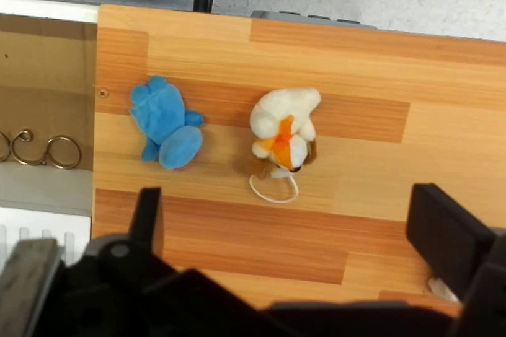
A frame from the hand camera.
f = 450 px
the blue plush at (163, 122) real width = 0.05 m.
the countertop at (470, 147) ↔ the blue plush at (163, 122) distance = 0.24 m.
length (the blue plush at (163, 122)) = 0.07 m.
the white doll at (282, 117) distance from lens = 0.33 m.
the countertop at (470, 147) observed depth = 0.35 m.
